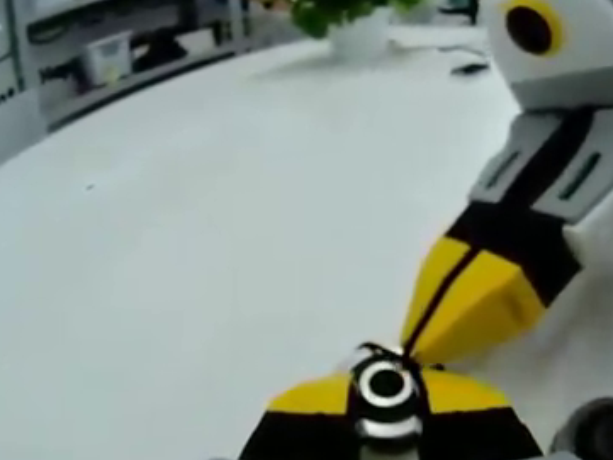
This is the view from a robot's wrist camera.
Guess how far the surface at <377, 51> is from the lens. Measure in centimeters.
74.5 centimeters
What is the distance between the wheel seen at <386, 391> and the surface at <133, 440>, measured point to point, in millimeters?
116 millimeters
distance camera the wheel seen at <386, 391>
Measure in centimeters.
12.2 centimeters
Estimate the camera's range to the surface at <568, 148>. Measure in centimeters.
11.6 centimeters
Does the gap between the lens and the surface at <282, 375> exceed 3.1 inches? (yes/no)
yes
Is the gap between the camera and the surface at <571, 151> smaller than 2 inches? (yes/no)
no
